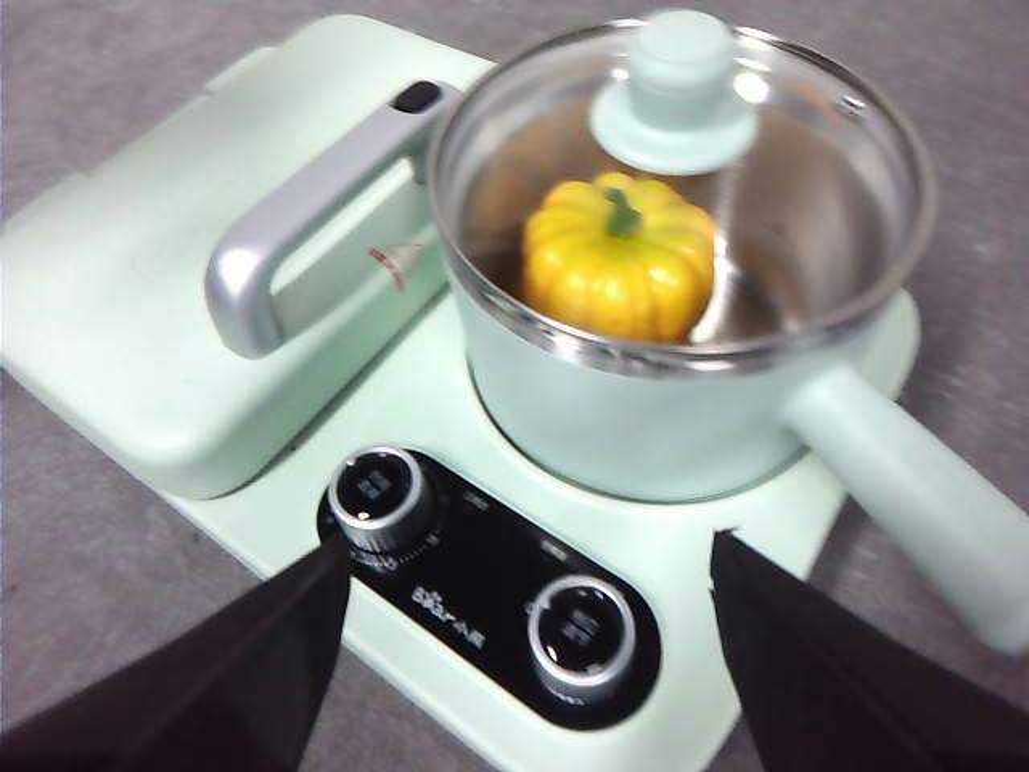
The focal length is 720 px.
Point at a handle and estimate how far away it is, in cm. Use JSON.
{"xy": [248, 256], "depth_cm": 25.4}
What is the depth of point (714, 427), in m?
0.222
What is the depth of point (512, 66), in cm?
27.2
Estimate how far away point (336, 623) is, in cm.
11.4
